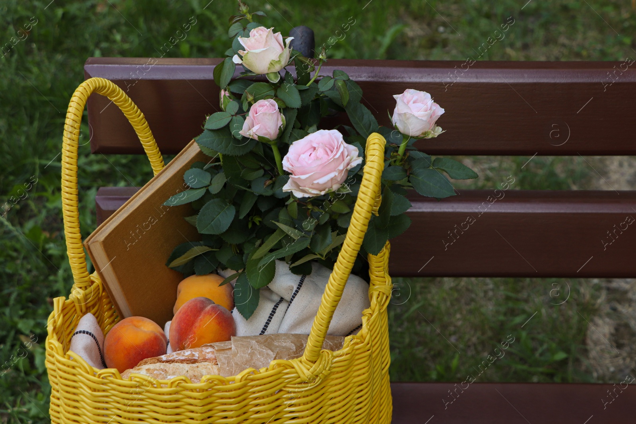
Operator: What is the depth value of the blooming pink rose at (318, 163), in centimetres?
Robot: 75.8
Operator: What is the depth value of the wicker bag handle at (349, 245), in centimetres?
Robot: 74.5
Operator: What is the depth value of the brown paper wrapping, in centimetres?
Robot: 83.9
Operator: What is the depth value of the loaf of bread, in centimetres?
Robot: 83.0
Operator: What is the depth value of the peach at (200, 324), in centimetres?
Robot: 88.9
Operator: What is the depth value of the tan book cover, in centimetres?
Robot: 93.5
